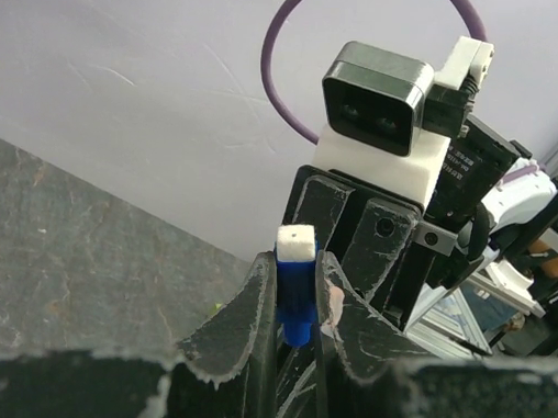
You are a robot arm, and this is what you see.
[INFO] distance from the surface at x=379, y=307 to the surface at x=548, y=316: 449.7 centimeters
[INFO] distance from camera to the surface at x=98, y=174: 77.9 centimeters
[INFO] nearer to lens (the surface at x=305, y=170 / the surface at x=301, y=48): the surface at x=305, y=170
